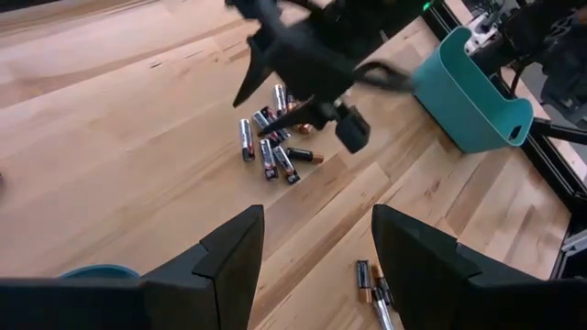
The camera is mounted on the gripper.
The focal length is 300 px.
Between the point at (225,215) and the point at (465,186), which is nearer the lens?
The point at (225,215)

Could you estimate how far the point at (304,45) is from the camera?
21.6 cm

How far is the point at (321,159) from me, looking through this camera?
39.0 cm

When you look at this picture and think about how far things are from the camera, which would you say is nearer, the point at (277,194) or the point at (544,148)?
The point at (277,194)

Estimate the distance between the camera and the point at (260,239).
9.6 cm

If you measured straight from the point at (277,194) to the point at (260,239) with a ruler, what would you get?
26.0 cm

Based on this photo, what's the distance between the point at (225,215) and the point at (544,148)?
67.3 cm

